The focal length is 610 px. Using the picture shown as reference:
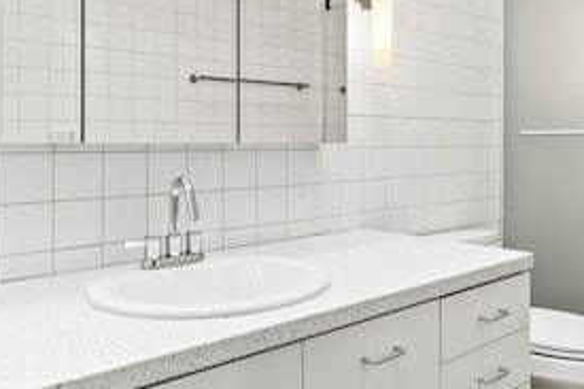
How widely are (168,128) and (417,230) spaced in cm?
113

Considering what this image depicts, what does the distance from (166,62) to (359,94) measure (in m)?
0.76

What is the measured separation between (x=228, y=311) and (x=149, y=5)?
0.82m

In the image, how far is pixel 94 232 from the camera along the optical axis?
149 centimetres

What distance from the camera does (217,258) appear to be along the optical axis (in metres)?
1.58

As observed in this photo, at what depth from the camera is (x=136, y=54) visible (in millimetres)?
1488

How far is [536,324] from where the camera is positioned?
2.02 m

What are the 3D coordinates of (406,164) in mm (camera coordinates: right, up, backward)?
(431, 114, -2234)

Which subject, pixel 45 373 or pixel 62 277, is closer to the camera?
pixel 45 373

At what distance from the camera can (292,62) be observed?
1.79 m

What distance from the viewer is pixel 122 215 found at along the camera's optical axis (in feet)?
5.02

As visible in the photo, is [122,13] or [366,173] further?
[366,173]

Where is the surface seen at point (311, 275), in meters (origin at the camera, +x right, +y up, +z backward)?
(0.05, -0.18, -1.37)

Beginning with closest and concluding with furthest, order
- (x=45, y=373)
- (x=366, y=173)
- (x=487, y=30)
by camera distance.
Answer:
1. (x=45, y=373)
2. (x=366, y=173)
3. (x=487, y=30)

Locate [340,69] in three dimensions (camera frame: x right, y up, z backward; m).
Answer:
(0.16, 0.40, -1.93)

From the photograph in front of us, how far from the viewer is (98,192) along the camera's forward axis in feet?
4.90

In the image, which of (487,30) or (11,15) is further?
(487,30)

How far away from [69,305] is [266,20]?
3.07ft

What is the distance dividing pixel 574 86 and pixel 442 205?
28.9 inches

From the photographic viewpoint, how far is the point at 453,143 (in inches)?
96.0

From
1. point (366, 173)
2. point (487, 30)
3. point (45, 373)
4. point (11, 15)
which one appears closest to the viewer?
point (45, 373)

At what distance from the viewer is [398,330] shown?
1.26 meters

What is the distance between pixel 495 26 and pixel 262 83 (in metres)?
1.40
